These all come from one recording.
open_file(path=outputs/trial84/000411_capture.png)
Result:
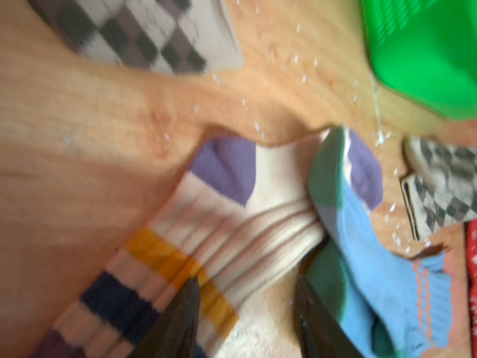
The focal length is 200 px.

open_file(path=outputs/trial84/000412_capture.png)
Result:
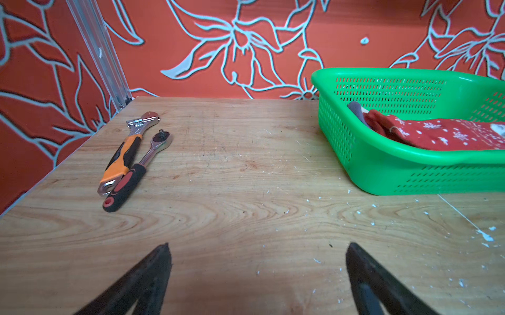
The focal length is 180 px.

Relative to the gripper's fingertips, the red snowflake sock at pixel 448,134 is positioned 252 mm right, 3 mm up and 153 mm forward.
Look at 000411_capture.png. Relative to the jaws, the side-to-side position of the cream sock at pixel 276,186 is 22 mm right.
